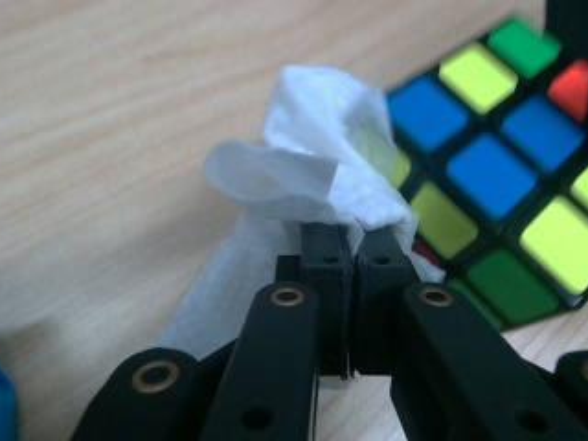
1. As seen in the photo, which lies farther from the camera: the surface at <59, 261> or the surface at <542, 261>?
The surface at <59, 261>.
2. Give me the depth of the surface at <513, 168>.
0.080 m.
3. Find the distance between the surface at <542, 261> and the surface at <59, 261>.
0.124 m.
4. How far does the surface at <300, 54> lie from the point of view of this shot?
0.163 m.
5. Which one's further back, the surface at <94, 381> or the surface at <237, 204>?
The surface at <237, 204>.
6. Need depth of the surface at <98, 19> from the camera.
0.160 m.
